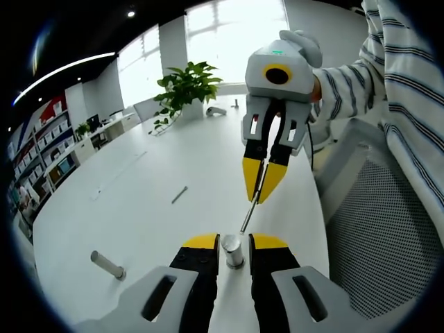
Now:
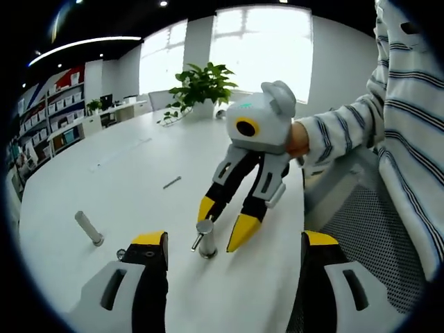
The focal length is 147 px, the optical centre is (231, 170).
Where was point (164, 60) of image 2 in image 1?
[143, 68]
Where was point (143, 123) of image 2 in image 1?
[135, 137]
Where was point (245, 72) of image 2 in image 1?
[227, 64]
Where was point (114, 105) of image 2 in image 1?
[102, 124]
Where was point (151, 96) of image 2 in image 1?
[137, 108]
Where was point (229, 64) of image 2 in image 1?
[209, 60]
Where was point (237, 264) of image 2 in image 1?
hidden
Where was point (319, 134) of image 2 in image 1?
moved
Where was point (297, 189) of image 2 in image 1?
[306, 173]
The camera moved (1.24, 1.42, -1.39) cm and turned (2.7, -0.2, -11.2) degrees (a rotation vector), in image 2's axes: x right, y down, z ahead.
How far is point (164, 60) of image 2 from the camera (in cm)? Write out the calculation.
Same point in image 1: (143, 68)
Lens distortion: too large to triangulate
Depth by eye ≈ 238.7 cm
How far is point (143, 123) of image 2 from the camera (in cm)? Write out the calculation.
Same point in image 1: (135, 137)
Lens distortion: too large to triangulate
Depth by eye ≈ 74.1 cm
